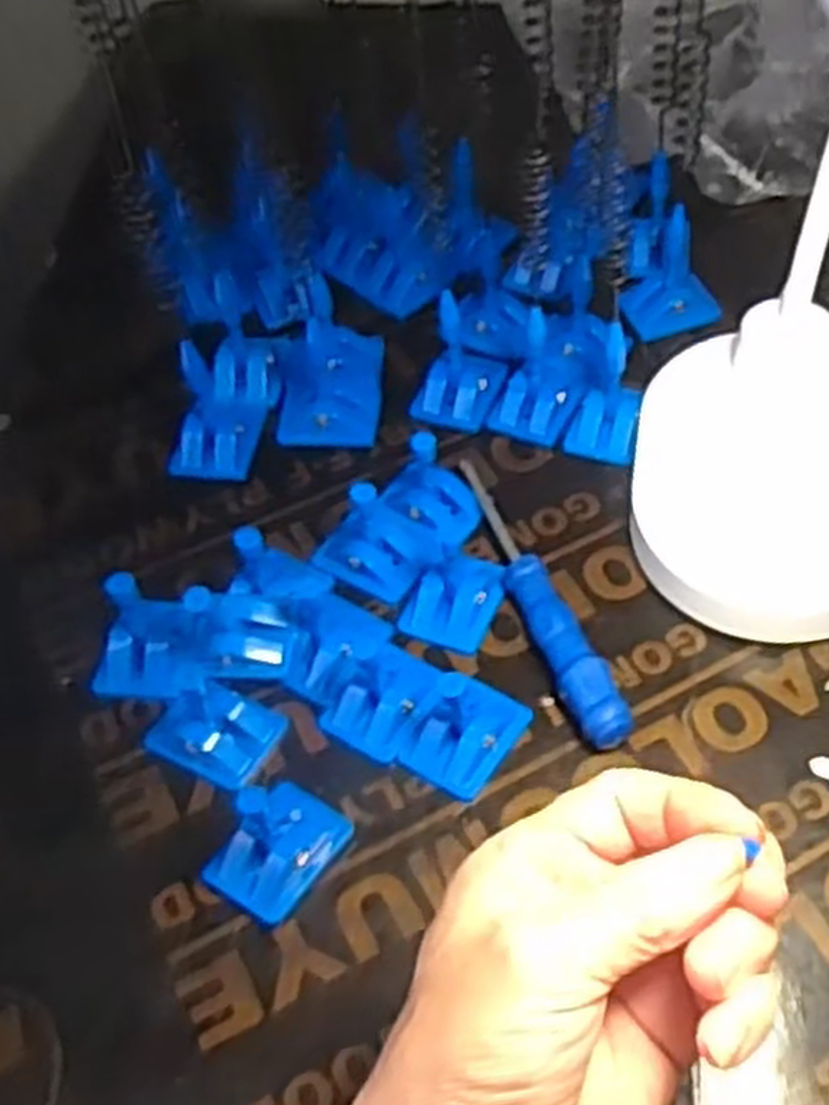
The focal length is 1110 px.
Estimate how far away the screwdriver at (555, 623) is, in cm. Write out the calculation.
Opposite edges: (466, 461), (612, 750)
Physical span across the line of sight ~ 13.1 cm
Span in pixels = sqrt((612 - 466)**2 + (750 - 461)**2) = 324 px
Distance = focal length * physical span / span in pixels = 1110 * 13.1 / 324 = 44.9 cm
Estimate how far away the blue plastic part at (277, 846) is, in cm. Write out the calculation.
Opposite edges: (308, 792), (235, 907)
Physical span across the line of sight ~ 4.8 cm
Span in pixels = sqrt((308 - 235)**2 + (907 - 792)**2) = 136 px
Distance = focal length * physical span / span in pixels = 1110 * 4.8 / 136 = 39.2 cm
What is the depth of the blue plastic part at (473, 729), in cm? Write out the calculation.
Opposite edges: (489, 686), (438, 789)
Physical span across the line of sight ~ 4.3 cm
Span in pixels = sqrt((489 - 438)**2 + (789 - 686)**2) = 115 px
Distance = focal length * physical span / span in pixels = 1110 * 4.3 / 115 = 41.5 cm
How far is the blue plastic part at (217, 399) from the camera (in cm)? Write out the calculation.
Opposite edges: (234, 332), (233, 482)
Physical span across the line of sight ~ 6.6 cm
Span in pixels = sqrt((234 - 233)**2 + (482 - 332)**2) = 150 px
Distance = focal length * physical span / span in pixels = 1110 * 6.6 / 150 = 48.8 cm
